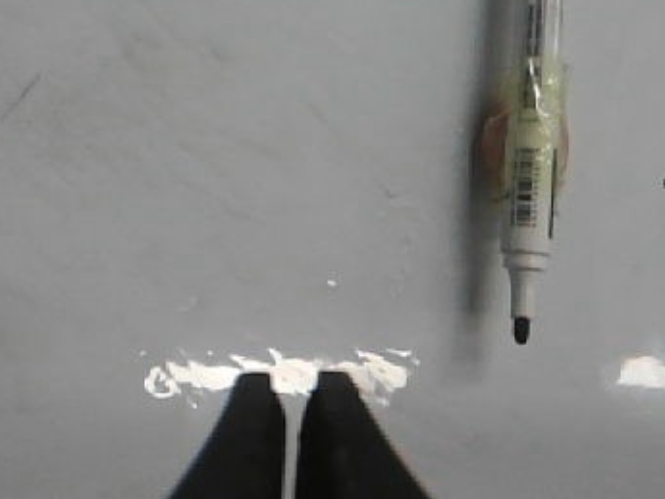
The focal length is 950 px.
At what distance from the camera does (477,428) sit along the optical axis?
299 millimetres

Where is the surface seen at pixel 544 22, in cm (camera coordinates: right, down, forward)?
(6.6, -7.0, 29.2)

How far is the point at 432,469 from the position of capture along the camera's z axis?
29.4 cm

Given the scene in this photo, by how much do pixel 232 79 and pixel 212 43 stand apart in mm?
12

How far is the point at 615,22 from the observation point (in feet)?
1.044

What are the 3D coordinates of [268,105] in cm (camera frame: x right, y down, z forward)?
(-1.9, -4.3, 27.9)

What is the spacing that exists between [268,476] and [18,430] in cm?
18.7

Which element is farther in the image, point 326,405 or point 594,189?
point 594,189

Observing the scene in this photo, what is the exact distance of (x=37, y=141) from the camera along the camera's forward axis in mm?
258

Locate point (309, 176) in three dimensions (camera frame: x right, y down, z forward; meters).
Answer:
(-0.007, -0.022, 0.283)

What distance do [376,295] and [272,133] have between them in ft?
0.191

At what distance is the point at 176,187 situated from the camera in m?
0.270

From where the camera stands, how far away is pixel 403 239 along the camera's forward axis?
29.2 cm

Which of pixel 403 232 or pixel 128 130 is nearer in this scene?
pixel 128 130

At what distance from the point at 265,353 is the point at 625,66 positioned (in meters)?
0.154

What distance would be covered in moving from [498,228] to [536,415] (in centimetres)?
5.9

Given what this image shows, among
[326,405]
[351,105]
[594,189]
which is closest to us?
[326,405]

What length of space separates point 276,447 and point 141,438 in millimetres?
181

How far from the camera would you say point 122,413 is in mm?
265

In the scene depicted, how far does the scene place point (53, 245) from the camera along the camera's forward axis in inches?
10.20

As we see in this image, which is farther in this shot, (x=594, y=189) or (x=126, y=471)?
(x=594, y=189)

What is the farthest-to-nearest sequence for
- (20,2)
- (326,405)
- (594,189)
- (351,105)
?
1. (594,189)
2. (351,105)
3. (20,2)
4. (326,405)

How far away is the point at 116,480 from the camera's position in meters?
0.265
